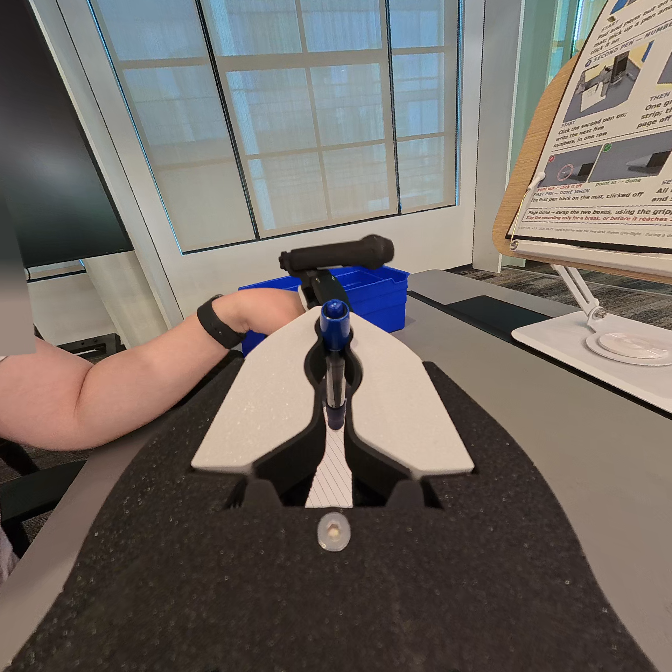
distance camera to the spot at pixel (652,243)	9.8 in
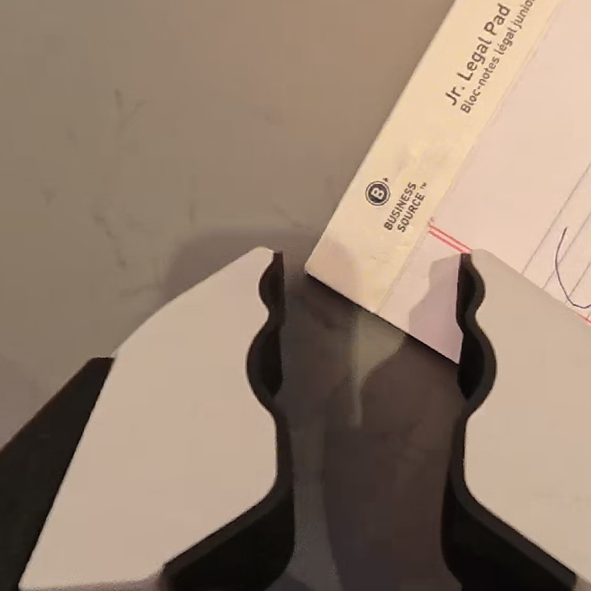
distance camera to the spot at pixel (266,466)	3.0 in
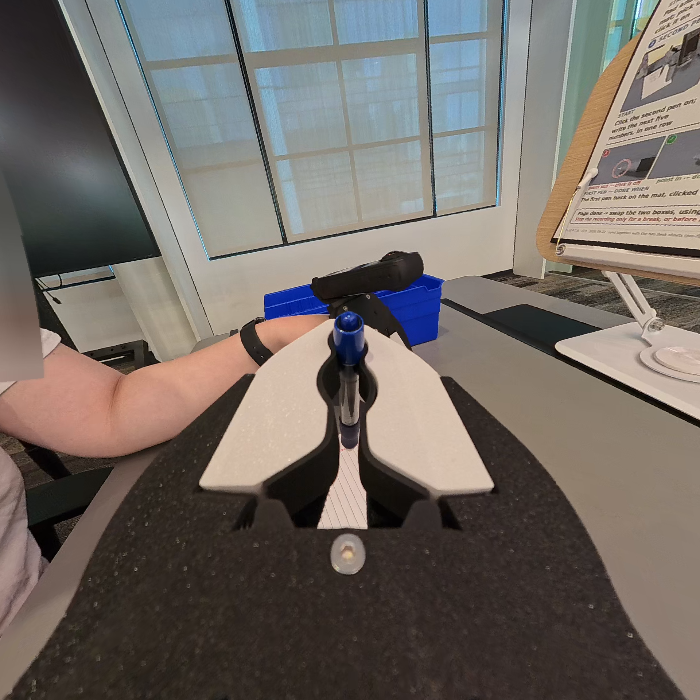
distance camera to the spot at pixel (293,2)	86.9 in
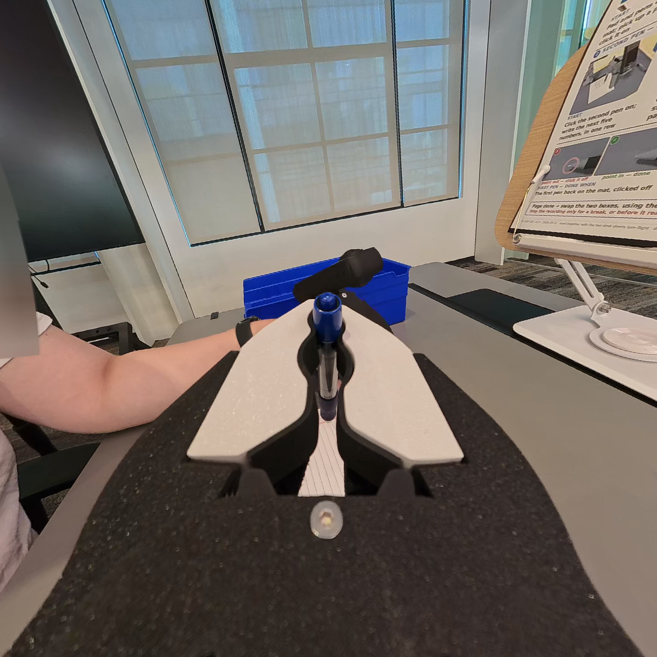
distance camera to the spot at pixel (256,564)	1.7 in
